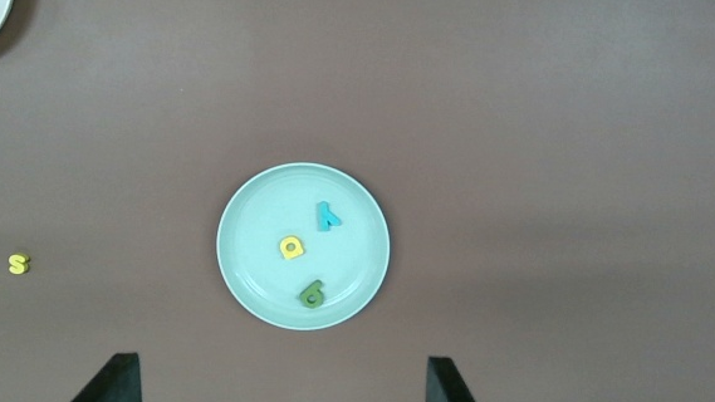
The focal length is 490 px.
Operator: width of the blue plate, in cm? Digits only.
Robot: 19.7
